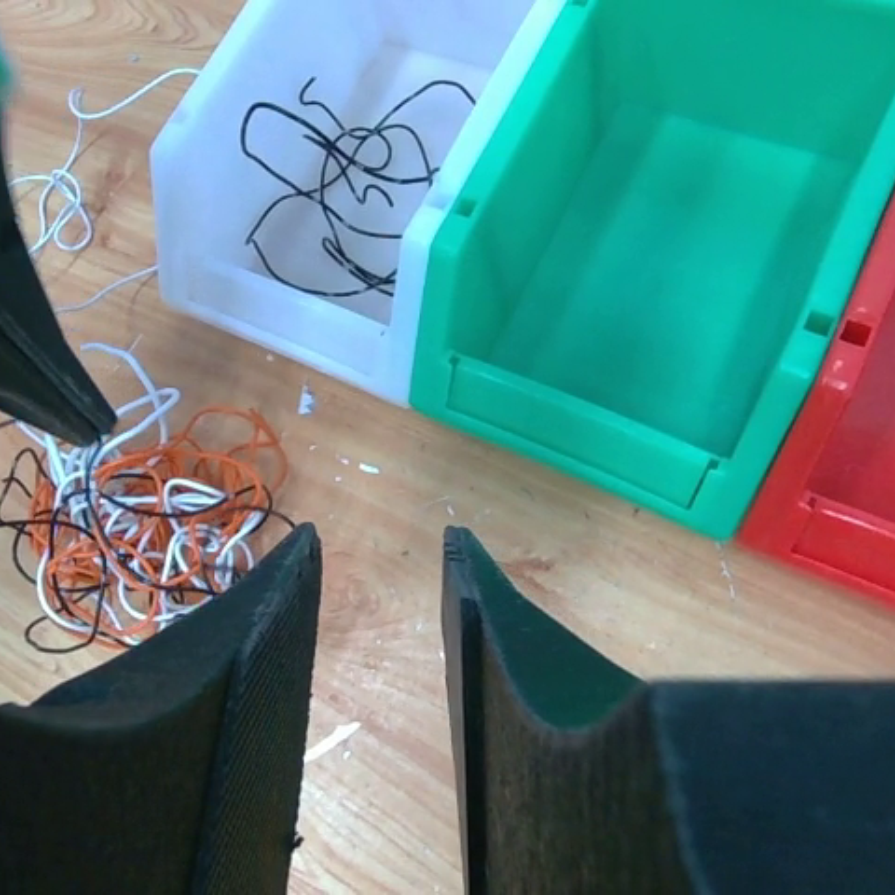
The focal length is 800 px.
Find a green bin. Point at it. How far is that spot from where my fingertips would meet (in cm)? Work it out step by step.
Where the fingertips would meet: pixel (383, 548), depth: about 14.9 cm
Green bin: pixel (651, 247), depth: about 32.5 cm
Ahead = object depth - fingertip depth = 32.5 - 14.9 = 17.6 cm
Right of the fingertips: about 10.2 cm
Down from the fingertips: about -9.9 cm
Straight-line distance = sqrt(ahead^2 + right^2 + down^2) = sqrt(17.6^2 + 10.2^2 + (-9.9)^2) = 22.6 cm
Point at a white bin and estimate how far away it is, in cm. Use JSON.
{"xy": [375, 47], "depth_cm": 38.1}
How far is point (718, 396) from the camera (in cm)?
30.0
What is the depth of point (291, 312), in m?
0.31
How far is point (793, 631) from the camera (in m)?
0.27
